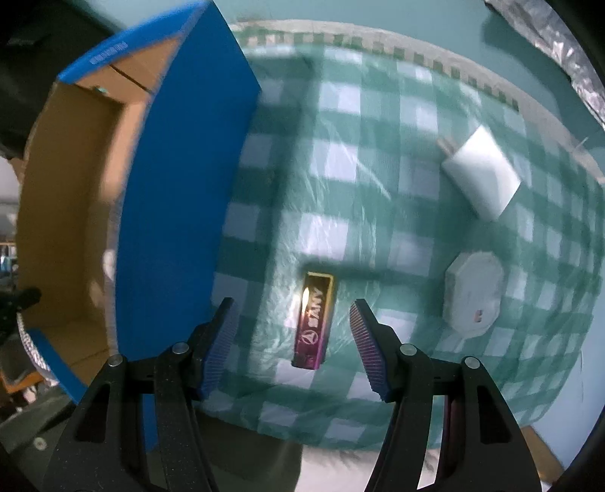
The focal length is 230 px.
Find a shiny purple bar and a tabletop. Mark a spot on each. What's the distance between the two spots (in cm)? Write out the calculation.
Shiny purple bar: at (316, 322), depth ≈ 16.8 cm
Tabletop: at (378, 177), depth ≈ 16.6 cm
Gap across the image ≈ 12.0 cm
Depth gap = 16.8 - 16.6 = 0.2 cm
Straight-line distance = sqrt(gap across the image^2 + depth gap^2) = sqrt(12.0^2 + 0.2^2) = 12.0 cm
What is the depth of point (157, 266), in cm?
11.0
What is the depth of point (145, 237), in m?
0.10
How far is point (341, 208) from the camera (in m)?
0.17
